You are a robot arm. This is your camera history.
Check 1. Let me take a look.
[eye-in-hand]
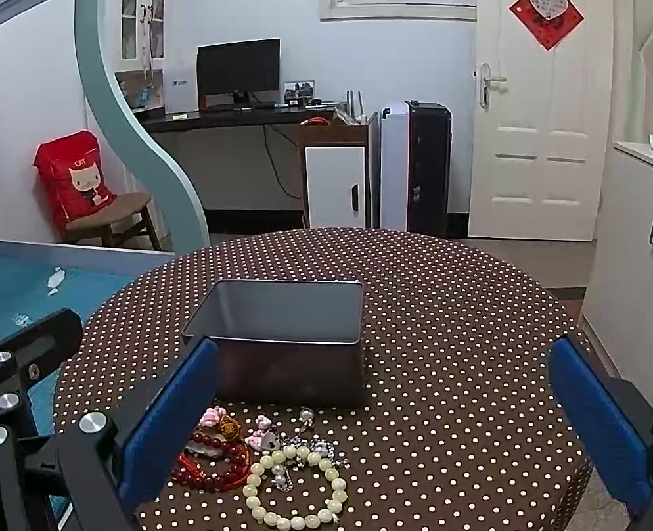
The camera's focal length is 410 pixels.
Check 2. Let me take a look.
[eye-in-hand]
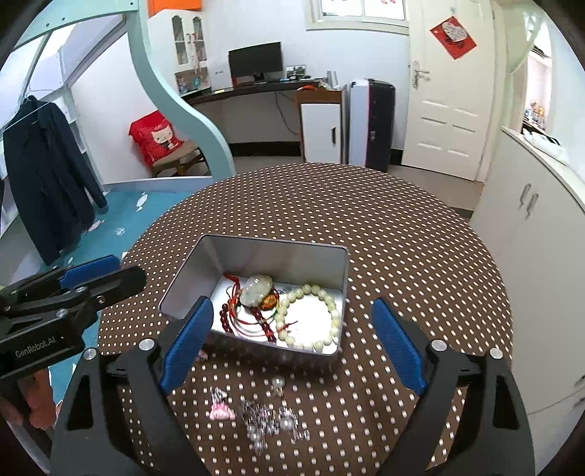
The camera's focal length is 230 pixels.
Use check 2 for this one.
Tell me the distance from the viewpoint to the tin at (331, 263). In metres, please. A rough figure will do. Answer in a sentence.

The estimated depth of the tin at (331, 263) from the camera is 0.2 m.

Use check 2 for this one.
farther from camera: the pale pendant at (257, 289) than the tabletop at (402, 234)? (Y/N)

N

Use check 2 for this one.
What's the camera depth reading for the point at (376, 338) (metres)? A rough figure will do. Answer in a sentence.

The photo places the point at (376, 338) at a depth of 0.2 m.

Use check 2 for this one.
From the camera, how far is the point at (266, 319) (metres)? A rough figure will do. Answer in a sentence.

The camera is separated from the point at (266, 319) by 0.2 m.

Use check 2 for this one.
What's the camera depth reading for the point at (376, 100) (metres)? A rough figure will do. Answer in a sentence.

The photo places the point at (376, 100) at a depth of 1.3 m.

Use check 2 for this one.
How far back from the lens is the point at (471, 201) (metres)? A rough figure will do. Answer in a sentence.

The depth at the point at (471, 201) is 1.5 m.

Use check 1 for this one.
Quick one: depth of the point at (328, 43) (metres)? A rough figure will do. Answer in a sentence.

Looking through the camera, the point at (328, 43) is about 2.0 m away.

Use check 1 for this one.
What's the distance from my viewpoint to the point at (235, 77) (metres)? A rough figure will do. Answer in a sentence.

In camera coordinates, the point at (235, 77) has a depth of 2.1 m.

